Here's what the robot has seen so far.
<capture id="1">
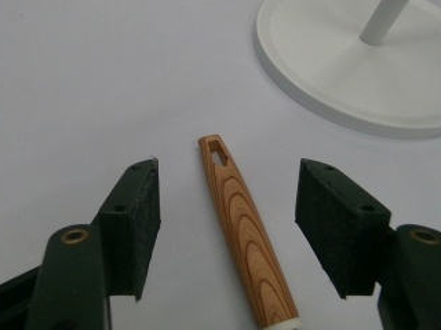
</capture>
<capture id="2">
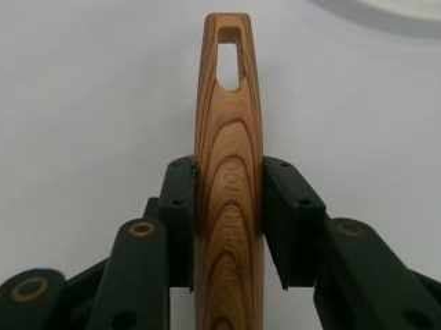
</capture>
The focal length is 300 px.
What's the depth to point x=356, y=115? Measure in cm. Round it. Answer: Maybe 15 cm.
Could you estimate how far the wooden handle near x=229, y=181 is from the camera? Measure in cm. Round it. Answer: It's roughly 9 cm from the lens.
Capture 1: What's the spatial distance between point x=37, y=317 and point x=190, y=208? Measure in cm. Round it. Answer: Straight line: 14 cm.
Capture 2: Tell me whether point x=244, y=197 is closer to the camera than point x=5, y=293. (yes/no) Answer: no
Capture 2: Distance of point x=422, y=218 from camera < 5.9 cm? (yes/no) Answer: no
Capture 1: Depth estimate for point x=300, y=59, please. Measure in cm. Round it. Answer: Approximately 26 cm.
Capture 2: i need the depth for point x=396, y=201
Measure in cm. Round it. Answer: Somewhere near 14 cm.
